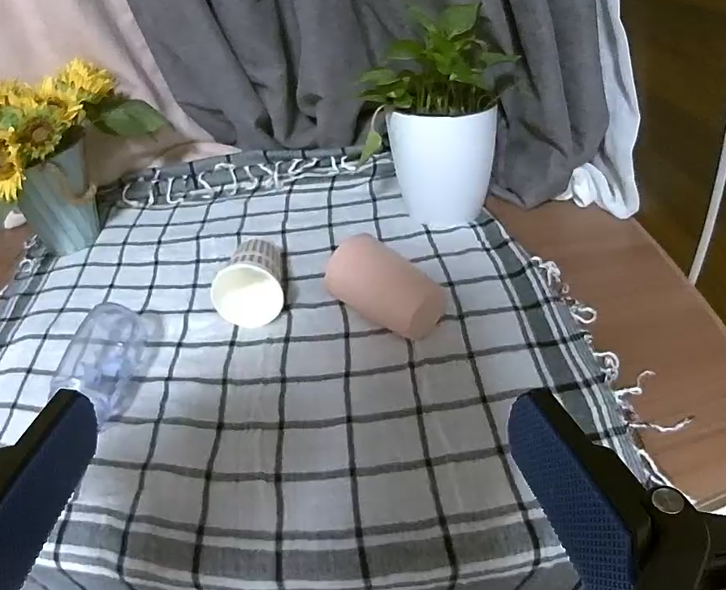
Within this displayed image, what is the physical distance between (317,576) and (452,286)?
1.082 ft

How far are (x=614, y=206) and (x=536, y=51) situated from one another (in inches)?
9.36

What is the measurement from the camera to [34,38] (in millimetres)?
570

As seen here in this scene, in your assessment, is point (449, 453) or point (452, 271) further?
point (452, 271)

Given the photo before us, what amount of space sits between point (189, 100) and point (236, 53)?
0.135 m

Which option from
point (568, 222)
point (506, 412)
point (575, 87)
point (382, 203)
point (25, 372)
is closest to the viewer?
point (506, 412)

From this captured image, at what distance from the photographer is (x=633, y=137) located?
0.559m

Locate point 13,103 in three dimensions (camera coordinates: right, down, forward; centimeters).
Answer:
(-44.8, -24.2, 49.4)

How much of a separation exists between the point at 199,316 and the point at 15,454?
0.462 meters

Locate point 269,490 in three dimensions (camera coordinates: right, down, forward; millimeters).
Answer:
(-68, 151, 357)

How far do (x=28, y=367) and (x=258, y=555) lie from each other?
1.150 ft

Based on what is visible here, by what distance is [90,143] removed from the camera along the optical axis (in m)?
0.655

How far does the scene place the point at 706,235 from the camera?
1.515 feet

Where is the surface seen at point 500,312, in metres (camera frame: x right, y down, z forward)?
(0.139, 0.019, 0.492)

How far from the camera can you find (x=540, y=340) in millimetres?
457

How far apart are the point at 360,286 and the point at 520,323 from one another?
16.2cm

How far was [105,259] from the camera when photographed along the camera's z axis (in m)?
0.632

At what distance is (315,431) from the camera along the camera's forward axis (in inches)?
15.78

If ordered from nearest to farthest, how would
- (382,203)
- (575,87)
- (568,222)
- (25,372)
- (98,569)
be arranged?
(98,569), (25,372), (575,87), (568,222), (382,203)

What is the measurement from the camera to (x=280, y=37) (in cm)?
63.7

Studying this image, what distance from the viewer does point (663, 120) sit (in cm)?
49.9

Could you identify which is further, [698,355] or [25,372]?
[25,372]

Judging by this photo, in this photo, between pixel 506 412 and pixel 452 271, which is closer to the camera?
pixel 506 412
